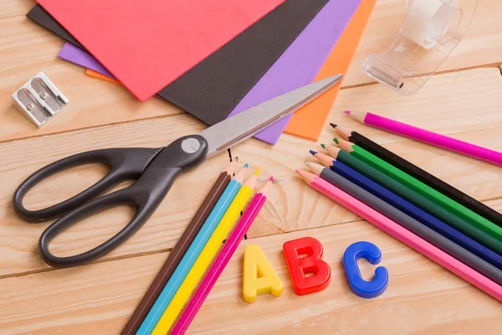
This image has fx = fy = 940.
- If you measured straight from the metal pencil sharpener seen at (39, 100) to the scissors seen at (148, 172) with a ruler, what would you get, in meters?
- roughly 0.085 m
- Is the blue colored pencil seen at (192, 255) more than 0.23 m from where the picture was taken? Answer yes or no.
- yes
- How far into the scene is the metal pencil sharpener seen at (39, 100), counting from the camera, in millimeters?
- roughly 541 mm
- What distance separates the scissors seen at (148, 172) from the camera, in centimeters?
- roughly 50.7 cm
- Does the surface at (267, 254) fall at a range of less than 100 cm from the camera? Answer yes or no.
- yes
